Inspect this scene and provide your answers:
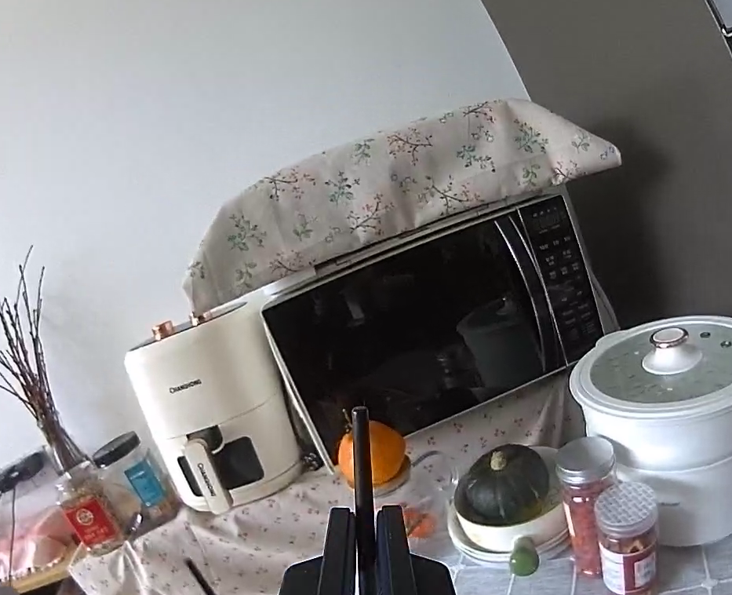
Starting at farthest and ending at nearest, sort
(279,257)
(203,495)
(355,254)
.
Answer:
1. (203,495)
2. (355,254)
3. (279,257)

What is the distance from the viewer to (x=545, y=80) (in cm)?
83.6

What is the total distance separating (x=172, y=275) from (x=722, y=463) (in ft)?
3.07

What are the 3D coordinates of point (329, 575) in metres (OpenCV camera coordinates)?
(-0.007, 0.051, 0.079)

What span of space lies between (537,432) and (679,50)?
603 mm

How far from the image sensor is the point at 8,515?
81.9cm

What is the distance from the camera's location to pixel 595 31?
2.041 feet

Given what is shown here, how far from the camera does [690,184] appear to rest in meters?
0.57

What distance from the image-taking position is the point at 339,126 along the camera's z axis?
0.92m

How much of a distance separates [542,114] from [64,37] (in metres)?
1.02

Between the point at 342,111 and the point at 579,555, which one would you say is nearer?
the point at 579,555

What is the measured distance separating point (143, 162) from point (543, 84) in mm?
800

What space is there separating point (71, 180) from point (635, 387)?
106.0 cm

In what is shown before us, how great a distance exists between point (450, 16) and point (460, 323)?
2.319ft

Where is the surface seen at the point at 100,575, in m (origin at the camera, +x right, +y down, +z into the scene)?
(-0.472, 0.458, 0.646)

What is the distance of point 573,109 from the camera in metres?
0.79

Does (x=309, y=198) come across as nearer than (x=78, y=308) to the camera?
Yes

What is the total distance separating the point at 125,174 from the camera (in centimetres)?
89.1

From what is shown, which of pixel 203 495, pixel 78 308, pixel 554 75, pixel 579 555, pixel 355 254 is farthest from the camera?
pixel 78 308

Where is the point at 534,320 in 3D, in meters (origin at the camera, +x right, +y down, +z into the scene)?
(0.235, 0.026, 0.650)

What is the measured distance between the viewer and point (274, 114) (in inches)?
35.81

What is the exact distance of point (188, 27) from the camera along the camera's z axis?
2.884 ft

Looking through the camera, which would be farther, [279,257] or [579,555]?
[279,257]
